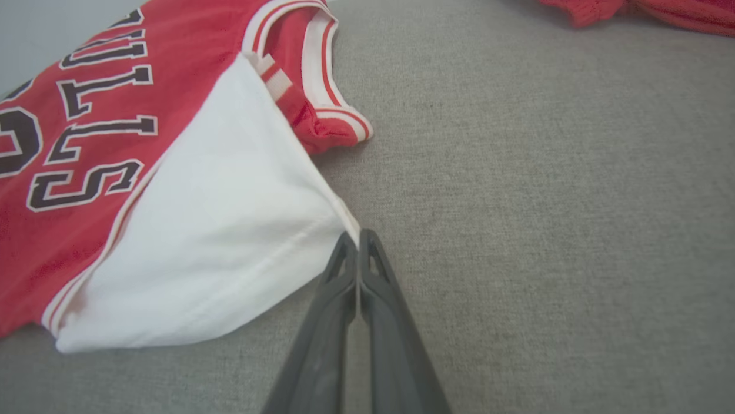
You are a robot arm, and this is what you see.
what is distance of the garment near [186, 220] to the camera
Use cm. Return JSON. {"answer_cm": 11.9}
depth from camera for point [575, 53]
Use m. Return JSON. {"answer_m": 0.192}
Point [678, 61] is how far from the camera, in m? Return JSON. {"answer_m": 0.176}
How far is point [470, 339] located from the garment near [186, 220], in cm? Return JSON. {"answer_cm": 12.3}
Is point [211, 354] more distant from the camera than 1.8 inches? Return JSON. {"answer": true}
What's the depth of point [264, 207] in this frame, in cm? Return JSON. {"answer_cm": 11.4}
